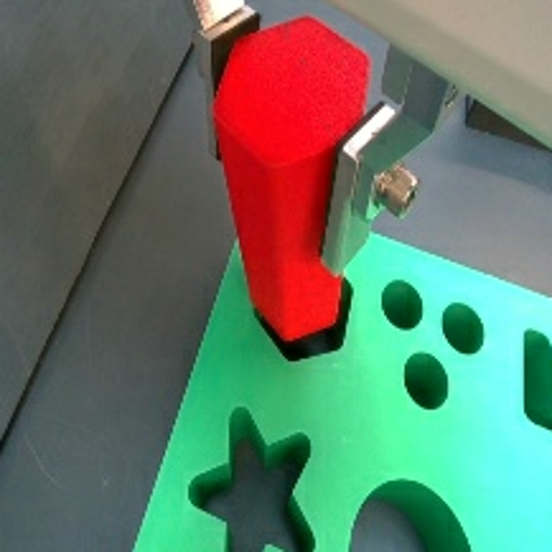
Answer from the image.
Is the distance from the camera to the spot at pixel x=26, y=273 greater than the distance to the spot at pixel x=451, y=365? True or false?
True
Is the distance from the camera to the spot at pixel x=245, y=298 greater than the distance to the spot at pixel x=138, y=72? True or false?
False
Is the distance from the camera to the spot at pixel x=57, y=148 greater than the distance to the spot at pixel x=393, y=454? True or false?
True
please estimate depth for the spot at pixel x=97, y=408
I'd say 23.4 centimetres.
The spot at pixel x=451, y=365 is how far from the spot at pixel x=57, y=148?
Straight line: 25.6 centimetres.
Distance of the spot at pixel x=97, y=408 relative to the spot at pixel x=393, y=454?
Approximately 16.8 centimetres.
how far apart the spot at pixel x=26, y=273 and the spot at pixel x=138, y=72
14.8 centimetres or so.
